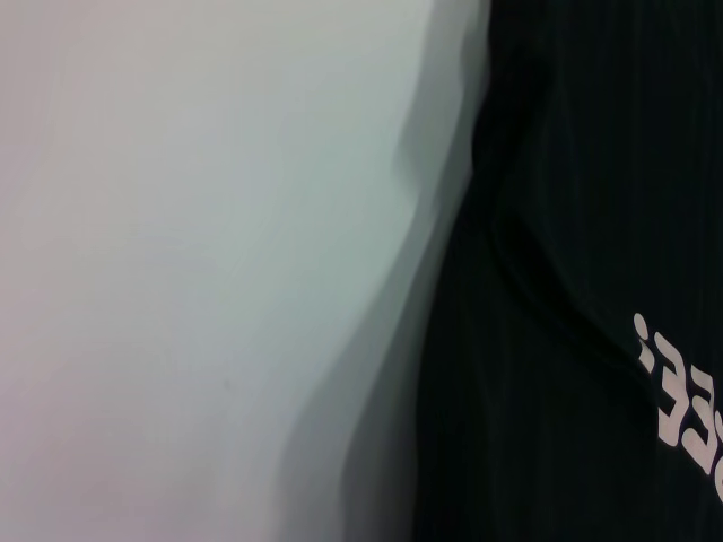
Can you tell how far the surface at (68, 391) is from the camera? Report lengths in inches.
5.7 inches
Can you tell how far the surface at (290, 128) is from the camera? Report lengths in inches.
8.0 inches
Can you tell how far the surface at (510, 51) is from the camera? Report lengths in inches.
10.6 inches
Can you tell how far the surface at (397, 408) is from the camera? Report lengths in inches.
8.3 inches
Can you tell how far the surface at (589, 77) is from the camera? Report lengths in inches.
13.4 inches
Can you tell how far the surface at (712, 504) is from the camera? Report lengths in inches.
13.9 inches
